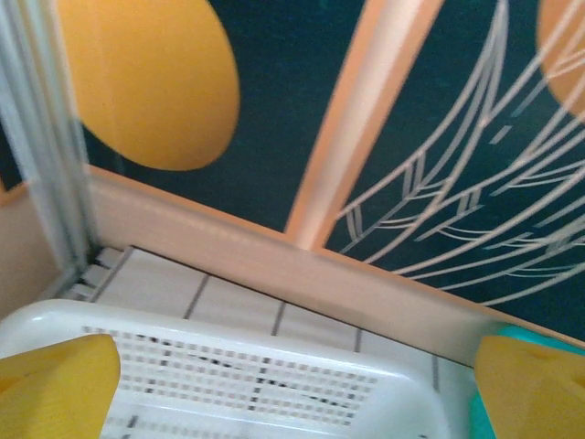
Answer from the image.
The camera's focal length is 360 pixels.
Measured horizontally, which side edge of the photo is a shorter distance from the teal basket at [482, 425]: right or left?
=> right
Which way should the gripper drift, right or left, to bump into the teal basket at [482, 425]?
=> right
If air were blown at the white basket at [197, 380] from the outside inward toward the photo's middle, which way would the white basket at [197, 380] be pushed, left or right?
=> right
To tow the white basket at [197, 380] toward the nearer side edge of the picture, do you pull it left?
=> yes
